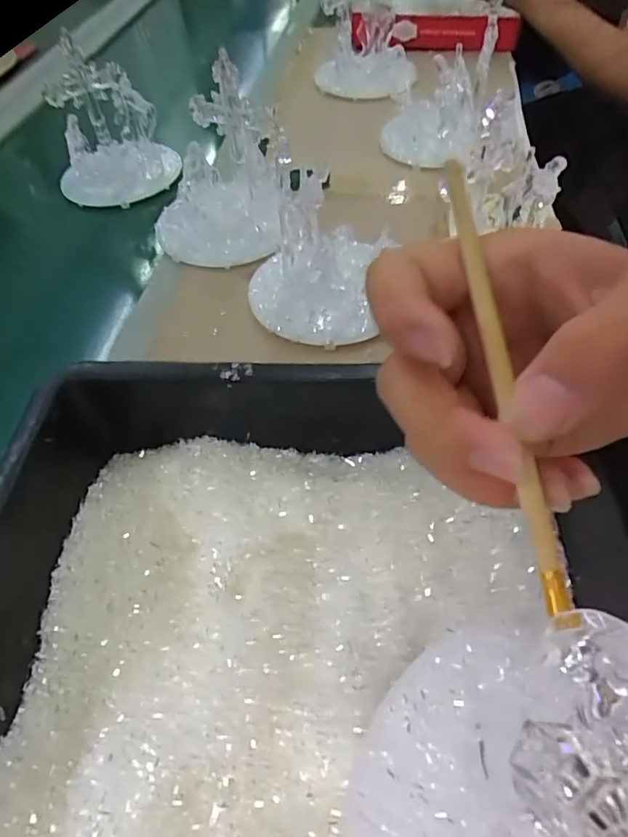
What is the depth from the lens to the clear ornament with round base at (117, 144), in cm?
54.2
